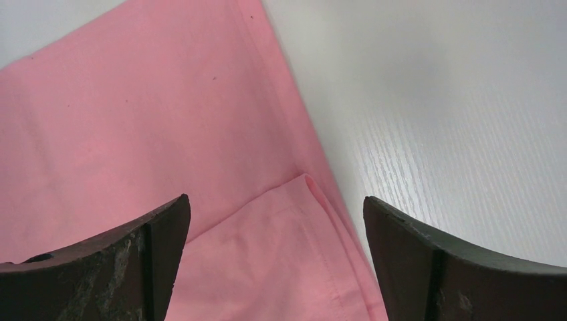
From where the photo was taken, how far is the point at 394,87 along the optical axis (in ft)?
0.68

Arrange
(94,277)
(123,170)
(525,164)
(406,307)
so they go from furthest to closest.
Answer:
1. (123,170)
2. (525,164)
3. (406,307)
4. (94,277)

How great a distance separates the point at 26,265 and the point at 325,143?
0.18m

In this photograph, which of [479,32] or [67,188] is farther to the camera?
[67,188]

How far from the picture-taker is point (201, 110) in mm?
227

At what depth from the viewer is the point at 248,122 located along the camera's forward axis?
0.22m

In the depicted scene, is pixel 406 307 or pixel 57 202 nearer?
pixel 406 307

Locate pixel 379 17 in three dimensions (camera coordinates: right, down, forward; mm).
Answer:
(69, -105, 207)

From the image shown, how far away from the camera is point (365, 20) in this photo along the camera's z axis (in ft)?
0.68

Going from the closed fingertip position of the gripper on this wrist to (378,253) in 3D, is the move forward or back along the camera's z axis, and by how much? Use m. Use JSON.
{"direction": "back", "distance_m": 0.022}

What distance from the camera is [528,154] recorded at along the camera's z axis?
19.6cm

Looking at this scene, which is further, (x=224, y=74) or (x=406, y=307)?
(x=224, y=74)

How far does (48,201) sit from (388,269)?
28.0 cm

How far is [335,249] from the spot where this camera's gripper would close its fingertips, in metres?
0.09

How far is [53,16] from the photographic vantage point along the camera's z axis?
243mm

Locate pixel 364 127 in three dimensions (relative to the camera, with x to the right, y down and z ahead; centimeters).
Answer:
(5.8, -2.6, 21.0)

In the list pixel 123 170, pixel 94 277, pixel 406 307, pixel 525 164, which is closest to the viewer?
pixel 94 277

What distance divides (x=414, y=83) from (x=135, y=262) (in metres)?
0.20

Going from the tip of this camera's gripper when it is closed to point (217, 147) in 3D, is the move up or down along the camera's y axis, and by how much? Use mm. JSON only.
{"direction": "up", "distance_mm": 32}

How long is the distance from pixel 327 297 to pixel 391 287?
118mm

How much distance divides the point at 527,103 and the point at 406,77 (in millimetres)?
82

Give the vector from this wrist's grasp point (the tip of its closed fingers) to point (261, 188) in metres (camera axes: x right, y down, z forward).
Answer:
(-0.013, -0.001, 0.073)

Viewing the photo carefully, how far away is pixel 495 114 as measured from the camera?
0.20 m

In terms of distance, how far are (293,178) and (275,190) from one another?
1.6 cm

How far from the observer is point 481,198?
0.20 metres

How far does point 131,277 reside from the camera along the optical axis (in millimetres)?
89

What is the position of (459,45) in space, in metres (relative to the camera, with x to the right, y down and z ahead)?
(0.123, -0.082, 0.200)
